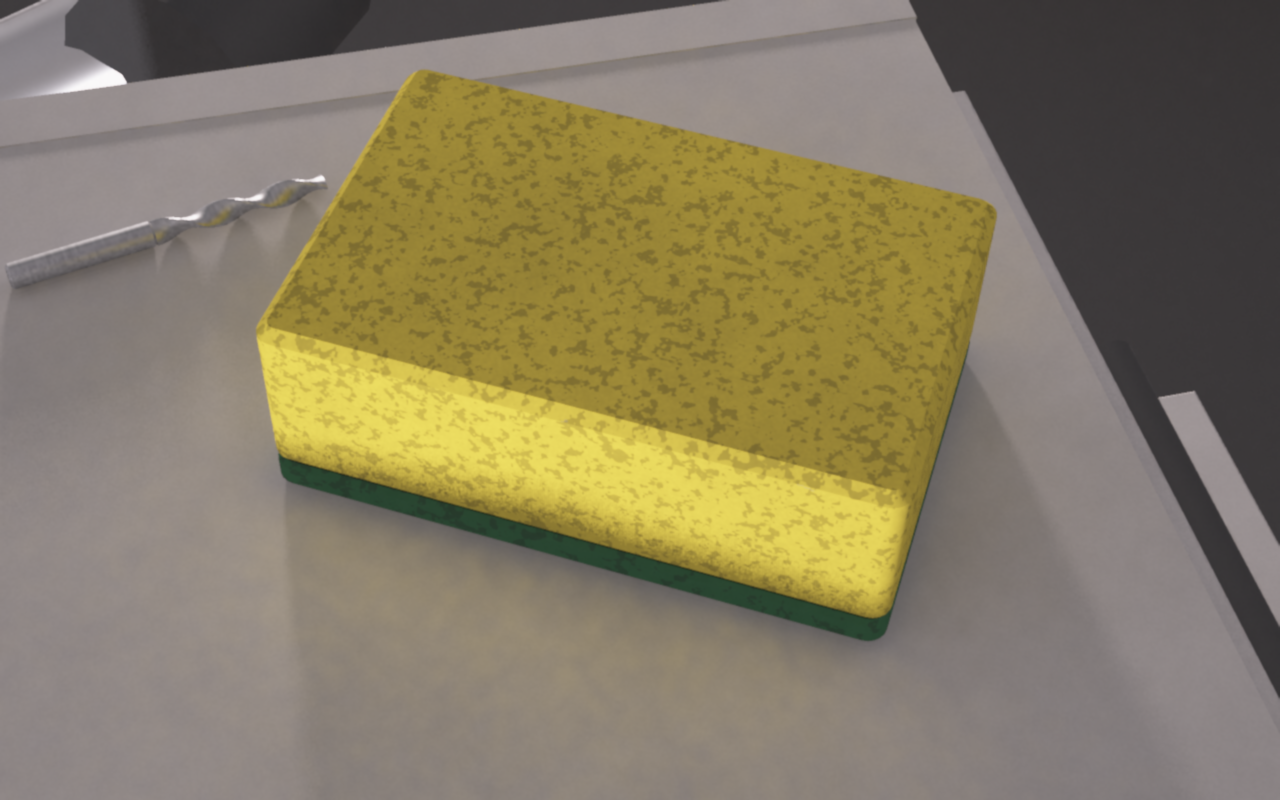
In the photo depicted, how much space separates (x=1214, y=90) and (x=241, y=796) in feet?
7.04

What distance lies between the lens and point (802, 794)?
0.33 metres

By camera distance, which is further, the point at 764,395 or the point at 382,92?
the point at 382,92

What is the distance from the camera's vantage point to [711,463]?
325 mm

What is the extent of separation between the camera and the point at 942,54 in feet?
7.67

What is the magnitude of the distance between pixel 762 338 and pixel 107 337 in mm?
131

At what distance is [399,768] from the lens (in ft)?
1.09

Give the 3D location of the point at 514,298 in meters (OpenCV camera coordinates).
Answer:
(-0.021, -0.017, 0.344)

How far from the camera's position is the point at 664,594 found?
0.35 m

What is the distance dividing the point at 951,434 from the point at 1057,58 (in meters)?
2.04

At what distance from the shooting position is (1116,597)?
1.168ft

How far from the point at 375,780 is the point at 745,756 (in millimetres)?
60

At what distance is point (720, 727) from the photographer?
337 mm

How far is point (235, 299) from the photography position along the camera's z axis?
397mm

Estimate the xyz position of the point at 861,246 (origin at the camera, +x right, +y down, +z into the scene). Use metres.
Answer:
(0.038, -0.026, 0.354)

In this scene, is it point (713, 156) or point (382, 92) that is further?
point (382, 92)

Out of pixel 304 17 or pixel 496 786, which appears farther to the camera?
pixel 304 17
